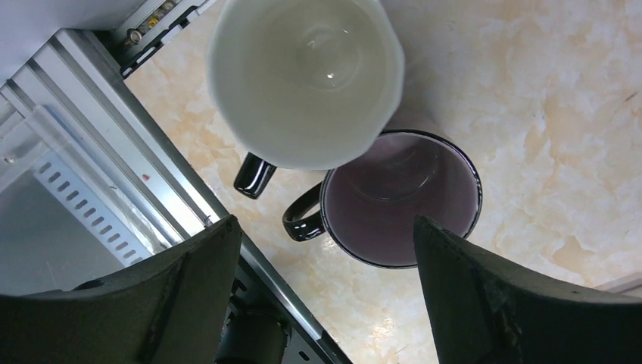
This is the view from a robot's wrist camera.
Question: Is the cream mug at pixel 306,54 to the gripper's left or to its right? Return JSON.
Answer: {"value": "left"}

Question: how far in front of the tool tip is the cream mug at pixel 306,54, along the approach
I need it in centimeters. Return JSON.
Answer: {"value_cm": 14.1}

